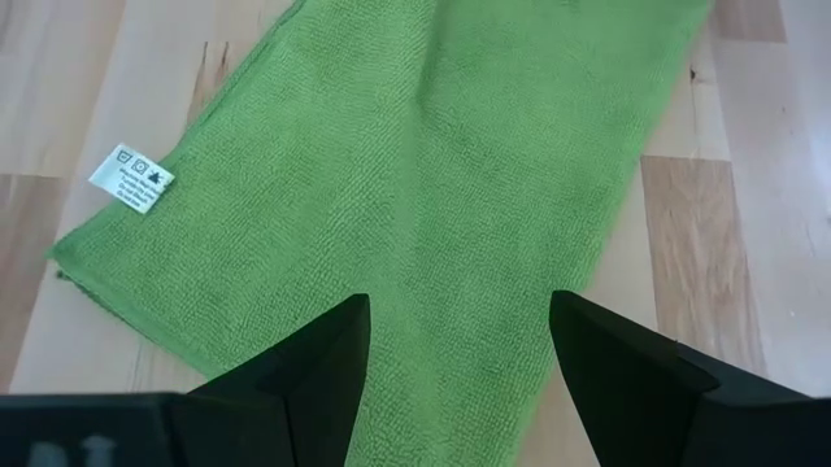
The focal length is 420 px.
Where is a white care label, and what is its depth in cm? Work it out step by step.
Pixel: (133, 178)
Edge pixels: (118, 198), (144, 157)
Size in the image = sqrt((144 - 118)^2 + (198 - 157)^2) = 49 px
Actual size ≈ 2.1 cm
Depth = focal length * actual size / size in the image = 420 * 2.1 / 49 = 18.0 cm
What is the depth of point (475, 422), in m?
0.166
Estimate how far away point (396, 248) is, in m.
0.185
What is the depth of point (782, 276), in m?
0.192
